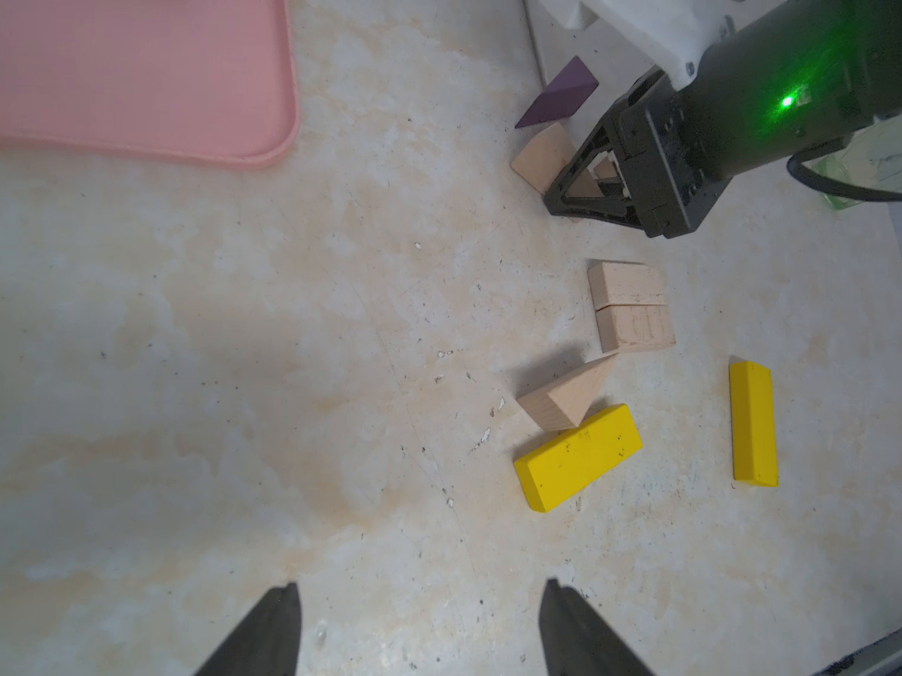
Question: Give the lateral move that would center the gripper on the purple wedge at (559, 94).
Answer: 10.9 centimetres to the right

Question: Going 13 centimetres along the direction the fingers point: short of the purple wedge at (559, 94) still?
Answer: yes

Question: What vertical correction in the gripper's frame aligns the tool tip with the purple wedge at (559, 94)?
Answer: 12.1 centimetres up

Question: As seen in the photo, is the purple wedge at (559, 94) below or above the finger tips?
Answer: above

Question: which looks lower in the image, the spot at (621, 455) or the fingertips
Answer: the fingertips

